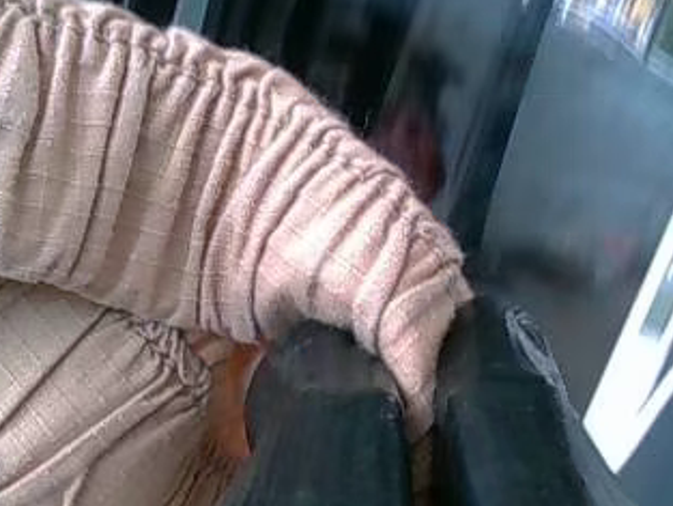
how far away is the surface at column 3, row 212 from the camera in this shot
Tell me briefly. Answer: The camera is 8.9 centimetres from the surface at column 3, row 212.
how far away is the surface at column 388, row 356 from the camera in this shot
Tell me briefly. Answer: The camera is 7.8 centimetres from the surface at column 388, row 356.
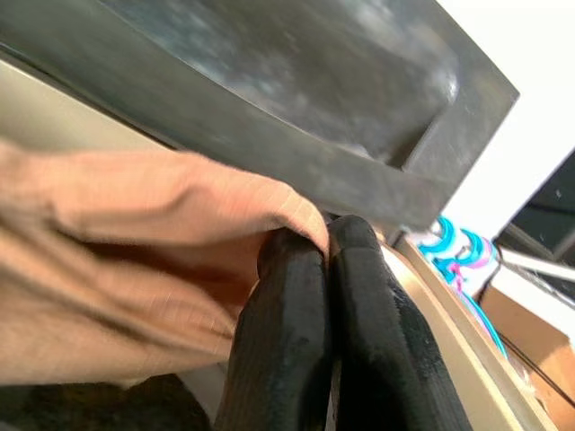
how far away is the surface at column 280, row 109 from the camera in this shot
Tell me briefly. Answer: The camera is 28.1 centimetres from the surface at column 280, row 109.
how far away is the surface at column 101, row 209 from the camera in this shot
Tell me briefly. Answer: The camera is 8.1 centimetres from the surface at column 101, row 209.
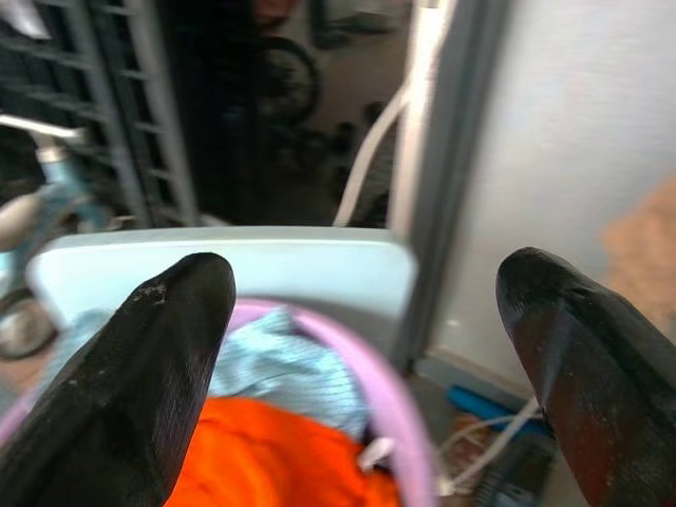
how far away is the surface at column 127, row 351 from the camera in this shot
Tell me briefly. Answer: The camera is 6.3 centimetres from the surface at column 127, row 351.
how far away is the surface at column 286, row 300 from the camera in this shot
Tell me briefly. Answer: The camera is 44.4 centimetres from the surface at column 286, row 300.
